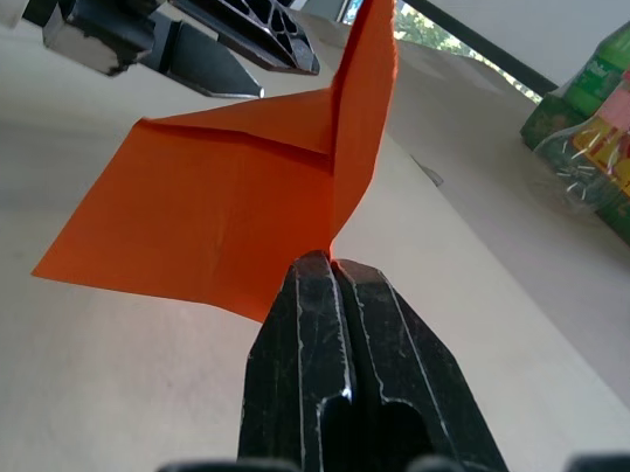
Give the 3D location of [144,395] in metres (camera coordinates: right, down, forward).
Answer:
(-0.053, 0.049, 0.141)

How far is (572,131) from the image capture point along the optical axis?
0.360 meters

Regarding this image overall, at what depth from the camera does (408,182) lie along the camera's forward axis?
303 mm

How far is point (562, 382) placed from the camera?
21.6cm

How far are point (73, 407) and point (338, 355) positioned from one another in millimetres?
104

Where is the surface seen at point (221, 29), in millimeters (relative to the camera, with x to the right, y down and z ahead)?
(-36, -79, 171)

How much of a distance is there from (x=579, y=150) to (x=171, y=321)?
0.341 meters

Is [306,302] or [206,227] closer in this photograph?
[306,302]

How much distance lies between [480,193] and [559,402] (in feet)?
0.548

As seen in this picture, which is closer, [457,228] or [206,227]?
[206,227]

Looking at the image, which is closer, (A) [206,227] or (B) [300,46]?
(A) [206,227]

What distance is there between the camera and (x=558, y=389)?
0.211 meters

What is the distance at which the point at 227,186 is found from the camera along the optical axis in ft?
0.510

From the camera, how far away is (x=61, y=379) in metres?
0.134

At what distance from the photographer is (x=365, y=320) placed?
69mm

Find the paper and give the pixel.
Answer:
(265, 201)

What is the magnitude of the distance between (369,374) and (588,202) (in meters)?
0.384

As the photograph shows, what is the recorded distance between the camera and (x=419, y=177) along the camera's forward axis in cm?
31.5
